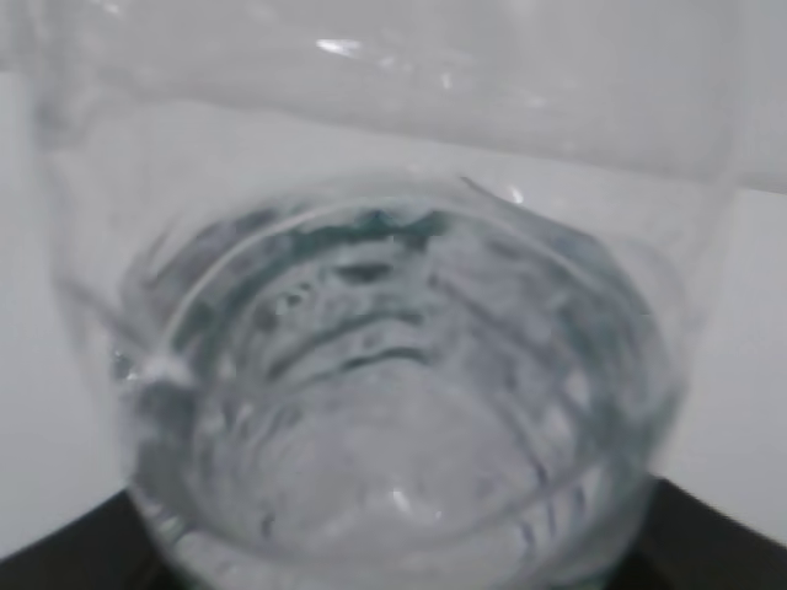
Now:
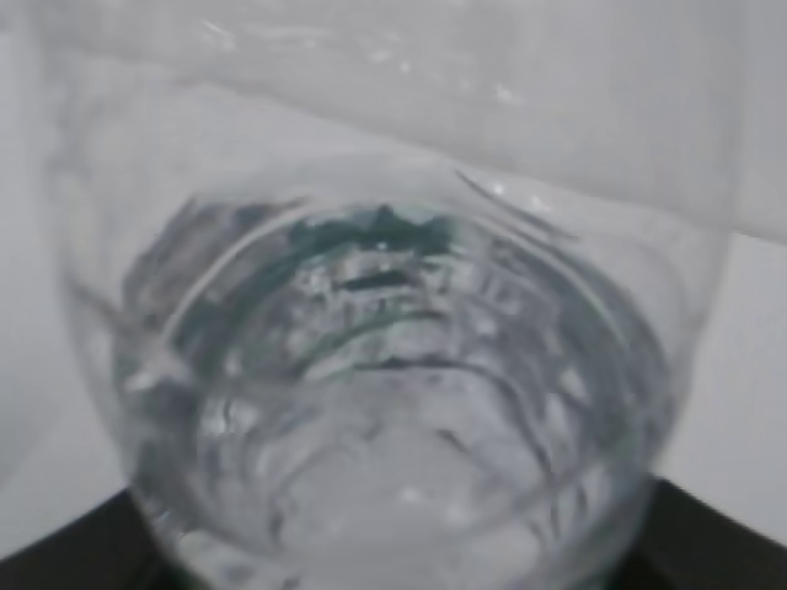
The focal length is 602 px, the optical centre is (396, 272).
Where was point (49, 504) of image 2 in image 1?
out of view
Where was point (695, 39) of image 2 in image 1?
out of view
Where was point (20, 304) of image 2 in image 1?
[22, 382]
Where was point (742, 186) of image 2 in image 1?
out of view
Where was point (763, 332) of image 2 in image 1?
out of view
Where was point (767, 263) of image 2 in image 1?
out of view
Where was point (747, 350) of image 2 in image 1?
out of view
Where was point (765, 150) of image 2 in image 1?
out of view
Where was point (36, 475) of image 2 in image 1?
out of view
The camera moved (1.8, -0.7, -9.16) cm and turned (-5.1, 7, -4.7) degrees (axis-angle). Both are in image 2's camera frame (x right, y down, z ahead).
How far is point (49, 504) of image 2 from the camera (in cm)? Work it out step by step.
Match in image 1: out of view, so can't triangulate
Depth ≈ 23.5 cm
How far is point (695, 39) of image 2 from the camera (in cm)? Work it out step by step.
Match in image 1: out of view, so can't triangulate
Depth ≈ 43.4 cm
